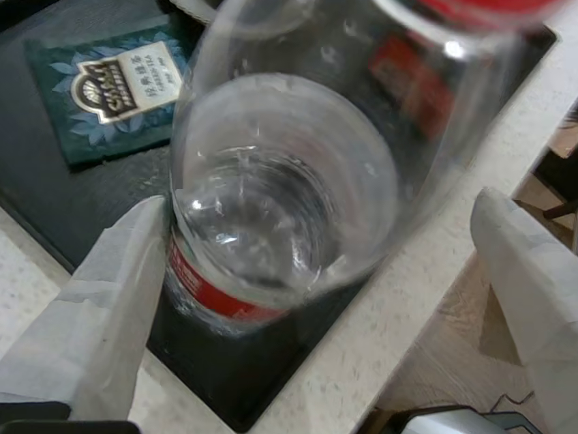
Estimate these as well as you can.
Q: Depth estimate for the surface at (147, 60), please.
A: 0.262 m
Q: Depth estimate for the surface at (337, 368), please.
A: 0.237 m
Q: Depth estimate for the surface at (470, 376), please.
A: 1.153 m
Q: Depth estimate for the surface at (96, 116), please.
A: 0.246 m
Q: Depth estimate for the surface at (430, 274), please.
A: 0.270 m
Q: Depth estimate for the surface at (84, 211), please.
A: 0.230 m
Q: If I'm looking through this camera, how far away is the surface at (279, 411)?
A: 0.222 m
